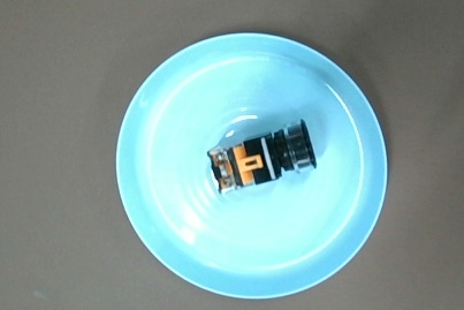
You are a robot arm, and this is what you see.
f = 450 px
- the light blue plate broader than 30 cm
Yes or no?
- no
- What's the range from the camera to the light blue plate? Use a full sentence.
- The image puts the light blue plate at a depth of 32.8 cm.
